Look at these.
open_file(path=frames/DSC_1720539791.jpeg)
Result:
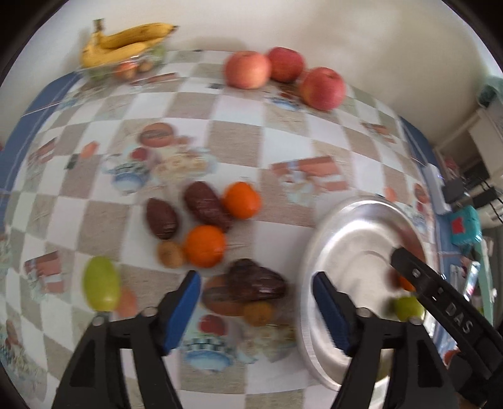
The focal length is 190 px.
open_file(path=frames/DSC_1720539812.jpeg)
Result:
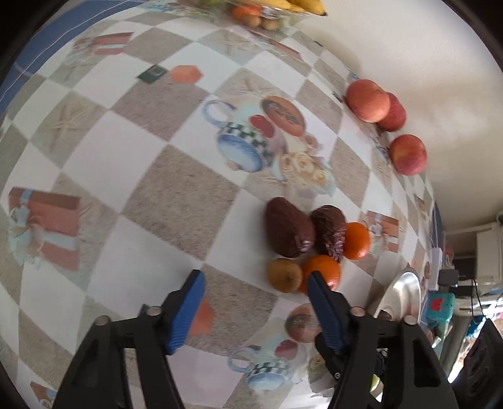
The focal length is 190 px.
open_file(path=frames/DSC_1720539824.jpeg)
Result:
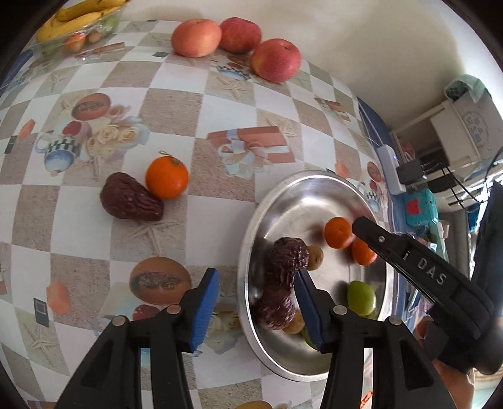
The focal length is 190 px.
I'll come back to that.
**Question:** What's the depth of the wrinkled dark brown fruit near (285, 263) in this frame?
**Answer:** 6.0 inches.

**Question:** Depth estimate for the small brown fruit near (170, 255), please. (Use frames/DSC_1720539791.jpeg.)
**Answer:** 5.6 inches.

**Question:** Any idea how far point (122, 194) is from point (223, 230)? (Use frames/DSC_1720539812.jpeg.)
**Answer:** 2.9 inches.

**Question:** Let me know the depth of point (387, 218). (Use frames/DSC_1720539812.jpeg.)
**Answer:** 8.4 inches.

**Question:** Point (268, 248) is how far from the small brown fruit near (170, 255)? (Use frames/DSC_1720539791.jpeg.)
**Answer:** 3.5 inches.

